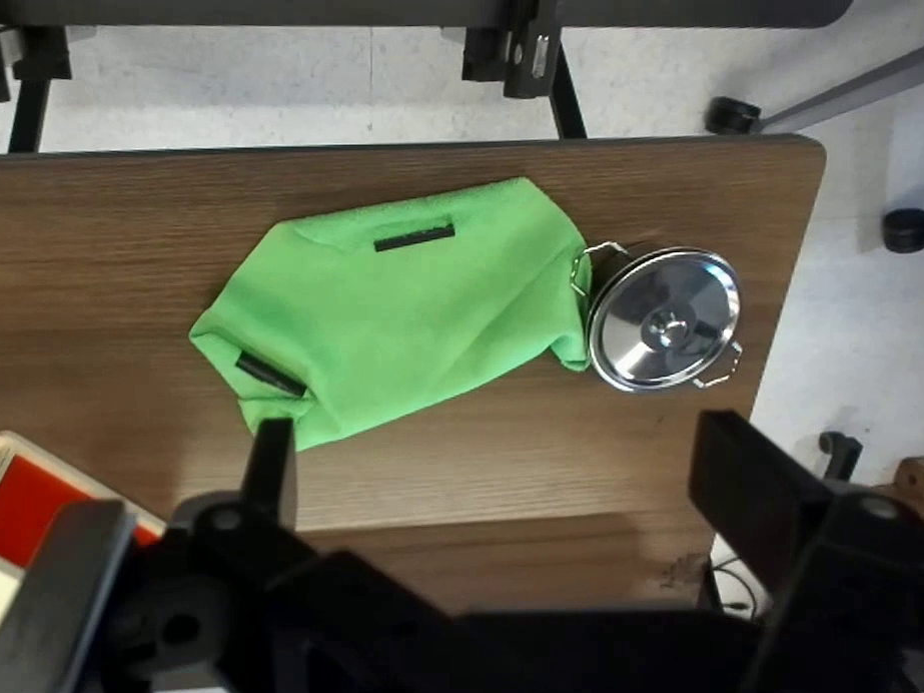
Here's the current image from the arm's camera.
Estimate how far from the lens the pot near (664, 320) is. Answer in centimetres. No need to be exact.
44 centimetres
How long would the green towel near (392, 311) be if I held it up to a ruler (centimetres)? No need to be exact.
25 centimetres
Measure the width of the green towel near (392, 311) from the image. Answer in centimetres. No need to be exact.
13 centimetres
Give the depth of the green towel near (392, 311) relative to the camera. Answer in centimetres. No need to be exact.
46 centimetres
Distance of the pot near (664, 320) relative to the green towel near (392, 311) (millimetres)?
164 millimetres
